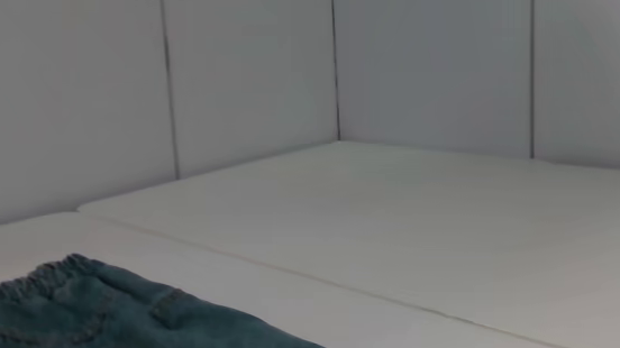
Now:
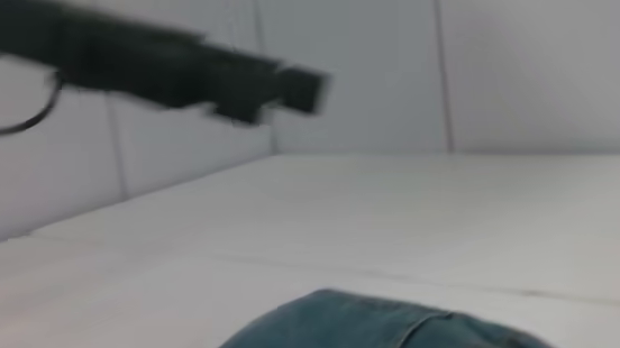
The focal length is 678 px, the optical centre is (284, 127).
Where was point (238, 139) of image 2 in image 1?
[302, 123]
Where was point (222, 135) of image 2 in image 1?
[285, 117]
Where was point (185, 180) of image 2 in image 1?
[243, 161]
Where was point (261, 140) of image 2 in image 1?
[326, 125]
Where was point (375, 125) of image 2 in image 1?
[450, 121]
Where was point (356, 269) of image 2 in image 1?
[410, 302]
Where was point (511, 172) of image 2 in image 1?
[601, 191]
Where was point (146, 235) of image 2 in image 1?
[191, 224]
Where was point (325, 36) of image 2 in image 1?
[404, 20]
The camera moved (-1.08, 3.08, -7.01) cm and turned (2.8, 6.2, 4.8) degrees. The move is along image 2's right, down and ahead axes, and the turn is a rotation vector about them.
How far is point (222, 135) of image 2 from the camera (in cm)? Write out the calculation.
Match in image 1: (285, 117)
Lens distortion: small
Without the rotation = (285, 117) rotated by (-2.8, -6.2, -4.8) degrees = (212, 153)
Parallax in y = 153 − 135 = 18 px
Pixels from centre = 153 − 127 = 26 px
Depth = (focal length × move down − pixels from centre × move ahead) ÷ parallax = (678 × 3.08 − 26 × (-7.01)) ÷ 18 = (2088.24 − (-182.26)) ÷ 18 = 2270.5 ÷ 18 = 126.1 cm
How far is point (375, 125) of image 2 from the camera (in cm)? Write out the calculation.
Match in image 1: (450, 121)
Lens distortion: small
Without the rotation = (450, 121) rotated by (-2.8, -6.2, -4.8) degrees = (374, 143)
Parallax in y = 143 − 125 = 18 px
Pixels from centre = 143 − 127 = 16 px
Depth = (focal length × move down − pixels from centre × move ahead) ÷ parallax = (678 × 3.08 − 16 × (-7.01)) ÷ 18 = (2088.24 − (-112.16)) ÷ 18 = 2200.4 ÷ 18 = 122.2 cm
